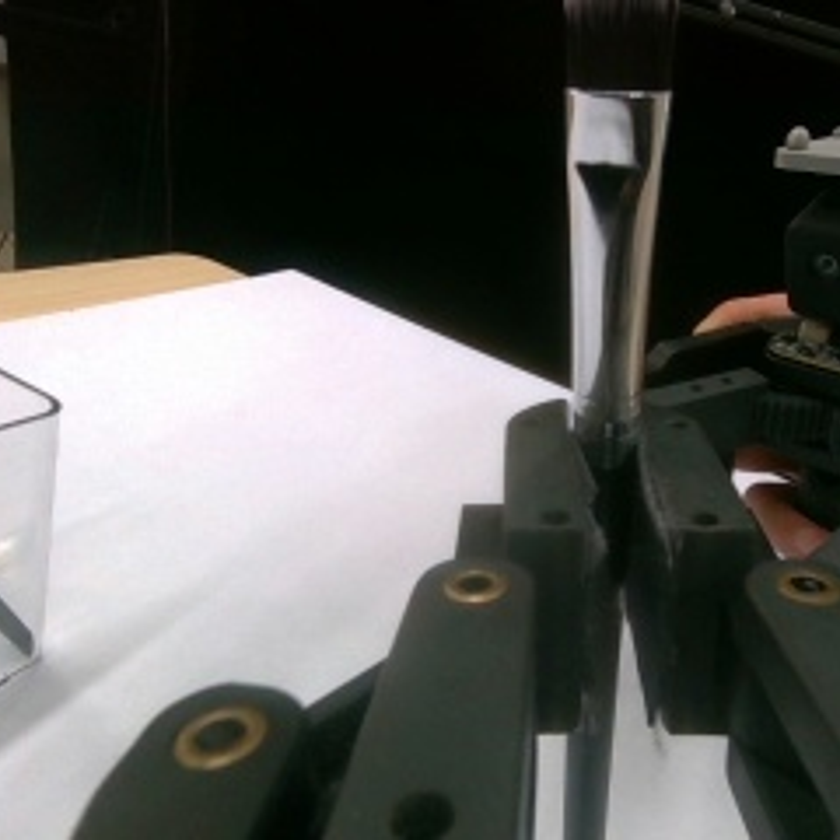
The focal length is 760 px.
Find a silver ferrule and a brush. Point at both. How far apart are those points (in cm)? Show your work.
Silver ferrule: pixel (614, 120), depth: about 7.3 cm
Brush: pixel (635, 68), depth: about 7.1 cm
Difference in the image plane: about 0.4 cm
Depth difference = 7.3 - 7.1 = 0.2 cm
Straight-line distance = sqrt(difference in the image plane^2 + depth difference^2) = sqrt(0.4^2 + 0.2^2) = 0.4 cm
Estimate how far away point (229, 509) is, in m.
0.315
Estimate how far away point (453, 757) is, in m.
0.051
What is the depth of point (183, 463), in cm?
33.2
